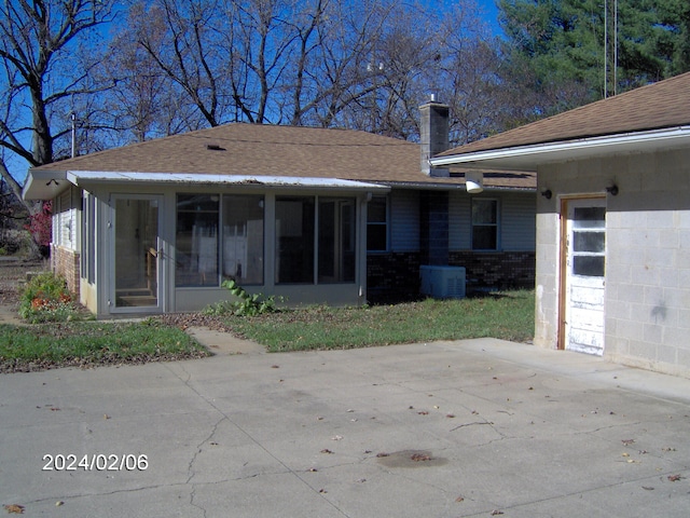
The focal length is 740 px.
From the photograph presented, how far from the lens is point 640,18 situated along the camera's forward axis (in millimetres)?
28672

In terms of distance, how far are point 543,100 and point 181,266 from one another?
2326 cm

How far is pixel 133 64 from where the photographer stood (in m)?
32.0

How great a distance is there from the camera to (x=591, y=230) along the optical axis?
1009 centimetres

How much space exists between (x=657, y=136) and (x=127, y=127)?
1150 inches

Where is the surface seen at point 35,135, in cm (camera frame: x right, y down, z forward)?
(-1375, -548, 3300)

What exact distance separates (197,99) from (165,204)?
806 inches

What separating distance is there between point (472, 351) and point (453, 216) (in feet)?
28.7

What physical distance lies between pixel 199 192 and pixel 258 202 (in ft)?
3.94

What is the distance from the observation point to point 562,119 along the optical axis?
10.8 metres

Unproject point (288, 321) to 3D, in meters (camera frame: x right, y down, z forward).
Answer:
(-1.02, 1.12, 13.41)

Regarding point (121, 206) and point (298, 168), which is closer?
point (121, 206)

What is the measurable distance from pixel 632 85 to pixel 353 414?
87.2 feet

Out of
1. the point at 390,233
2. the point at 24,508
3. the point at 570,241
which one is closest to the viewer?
the point at 24,508

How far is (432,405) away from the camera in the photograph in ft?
24.9

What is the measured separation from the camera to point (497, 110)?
109 feet

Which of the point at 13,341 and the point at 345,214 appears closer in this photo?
the point at 13,341

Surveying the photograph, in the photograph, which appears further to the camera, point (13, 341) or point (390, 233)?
point (390, 233)

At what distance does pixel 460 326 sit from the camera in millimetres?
12805

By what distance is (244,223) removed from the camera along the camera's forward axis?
1455 cm

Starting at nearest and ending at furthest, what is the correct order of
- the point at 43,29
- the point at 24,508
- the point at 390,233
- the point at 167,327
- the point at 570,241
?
the point at 24,508 < the point at 570,241 < the point at 167,327 < the point at 390,233 < the point at 43,29

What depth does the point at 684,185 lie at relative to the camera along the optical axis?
8570 mm

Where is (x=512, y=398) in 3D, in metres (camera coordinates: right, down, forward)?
(1.77, 1.47, 7.85)
